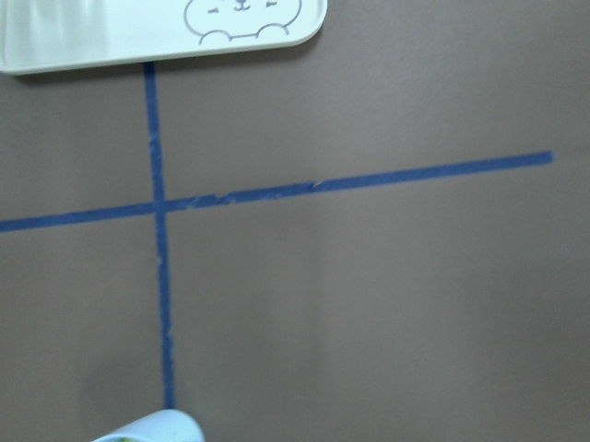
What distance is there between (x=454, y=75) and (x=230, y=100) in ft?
0.623

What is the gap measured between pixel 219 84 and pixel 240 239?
0.137 meters

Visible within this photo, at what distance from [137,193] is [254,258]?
0.376 ft

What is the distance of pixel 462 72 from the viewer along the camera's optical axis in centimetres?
35.7

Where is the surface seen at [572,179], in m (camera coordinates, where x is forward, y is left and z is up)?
(0.340, -0.221, 0.032)

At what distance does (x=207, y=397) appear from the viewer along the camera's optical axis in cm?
33.7

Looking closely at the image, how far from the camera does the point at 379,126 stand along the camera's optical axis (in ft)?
1.166

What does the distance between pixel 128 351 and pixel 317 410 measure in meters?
0.159

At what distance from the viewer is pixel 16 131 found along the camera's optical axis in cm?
37.5

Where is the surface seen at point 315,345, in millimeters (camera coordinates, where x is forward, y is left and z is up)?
(337, -15, -100)

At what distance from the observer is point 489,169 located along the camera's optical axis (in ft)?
1.133

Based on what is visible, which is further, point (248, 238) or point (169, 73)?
point (169, 73)

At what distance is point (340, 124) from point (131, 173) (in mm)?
182

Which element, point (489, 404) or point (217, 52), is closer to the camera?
point (489, 404)

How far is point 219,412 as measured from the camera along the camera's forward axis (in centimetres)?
33.5

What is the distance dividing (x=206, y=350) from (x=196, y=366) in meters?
0.015

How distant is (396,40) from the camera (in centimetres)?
36.4

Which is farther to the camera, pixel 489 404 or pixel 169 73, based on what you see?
pixel 169 73

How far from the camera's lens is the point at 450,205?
34.4 cm

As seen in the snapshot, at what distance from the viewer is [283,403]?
33.3 cm

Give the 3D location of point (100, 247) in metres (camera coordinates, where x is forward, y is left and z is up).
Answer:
(0.357, 0.164, -0.023)
